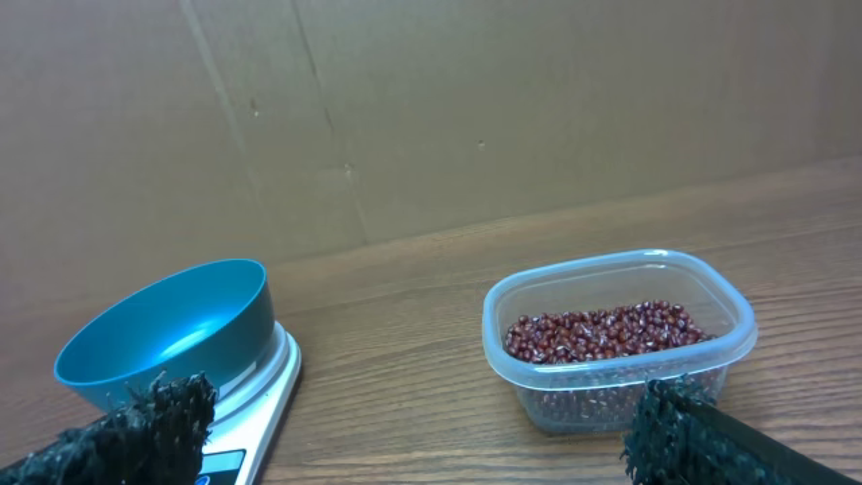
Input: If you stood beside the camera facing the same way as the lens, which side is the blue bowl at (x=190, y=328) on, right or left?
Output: Left
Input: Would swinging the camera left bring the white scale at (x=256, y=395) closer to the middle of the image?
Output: Yes
